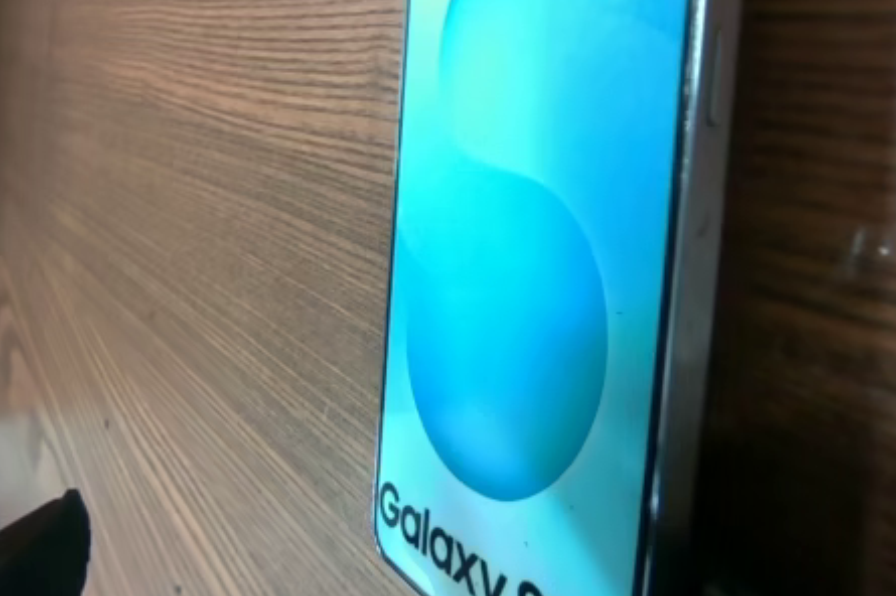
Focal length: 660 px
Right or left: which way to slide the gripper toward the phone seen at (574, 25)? Easy: right.
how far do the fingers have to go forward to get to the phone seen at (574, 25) About 0.015 m along the axis.
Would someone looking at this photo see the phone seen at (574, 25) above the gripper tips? Yes.
